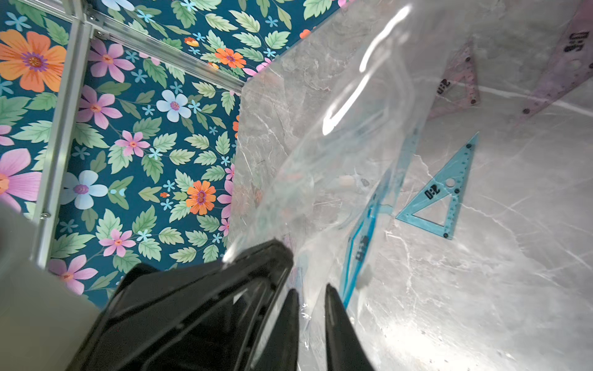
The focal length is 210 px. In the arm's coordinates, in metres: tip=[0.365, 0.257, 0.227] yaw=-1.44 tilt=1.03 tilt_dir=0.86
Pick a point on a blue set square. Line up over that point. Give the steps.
Blue set square: at (443, 199)
Going straight down, the gripper lands at: (448, 260)
Offset right in the image ≈ 0.004 m
Offset up in the image ≈ 0.065 m
Image right, in the arm's axes = (cos(yaw), sin(yaw)) = (cos(-1.44), sin(-1.44)) = (0.130, -0.991)
Image up, in the arm's axes = (-sin(yaw), cos(yaw)) = (0.991, 0.130)
Move = offset right × image right + offset up × image up = 0.004 × (0.130, -0.991) + 0.065 × (0.991, 0.130) = (0.065, 0.004) m
Target = tip + move = (0.365, 0.257) + (0.065, 0.004) = (0.430, 0.261) m
Length of the move = √(0.065² + 0.004²) = 0.065 m
Lined up before moving (within 0.02 m)? 0.065 ≥ 0.02, so no
